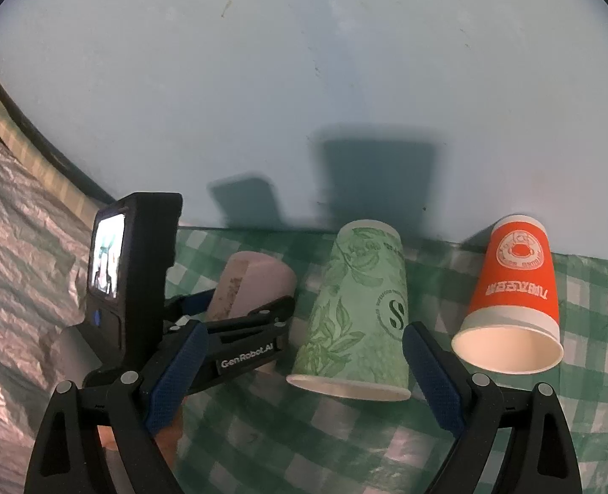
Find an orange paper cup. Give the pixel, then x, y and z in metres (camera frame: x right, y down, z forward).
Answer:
(514, 302), at (0.125, 0.031, 0.116)

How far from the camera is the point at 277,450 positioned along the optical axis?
178 millimetres

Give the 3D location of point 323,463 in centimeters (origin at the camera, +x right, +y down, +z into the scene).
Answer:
(1.6, 17.8, 16.1)

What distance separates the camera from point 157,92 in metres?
0.173

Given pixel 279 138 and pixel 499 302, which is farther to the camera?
pixel 279 138

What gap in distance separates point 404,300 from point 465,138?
11.7 centimetres

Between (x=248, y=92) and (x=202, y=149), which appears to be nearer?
(x=248, y=92)

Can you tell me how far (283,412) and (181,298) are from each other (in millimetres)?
135

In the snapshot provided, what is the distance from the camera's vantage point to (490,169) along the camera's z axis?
0.469 feet

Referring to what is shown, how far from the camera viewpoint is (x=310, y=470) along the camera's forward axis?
0.160m

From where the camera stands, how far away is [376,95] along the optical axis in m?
0.135

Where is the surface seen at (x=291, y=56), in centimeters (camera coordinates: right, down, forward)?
(-0.7, -11.5, 12.8)

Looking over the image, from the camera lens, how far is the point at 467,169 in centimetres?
15.3

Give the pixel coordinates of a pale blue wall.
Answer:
(315, 107)

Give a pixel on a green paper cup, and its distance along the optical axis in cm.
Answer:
[357, 323], 14.8 cm

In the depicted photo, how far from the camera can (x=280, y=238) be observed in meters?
0.309

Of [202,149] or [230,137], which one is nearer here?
[230,137]

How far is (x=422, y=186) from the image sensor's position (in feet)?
0.608

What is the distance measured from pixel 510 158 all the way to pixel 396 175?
90mm
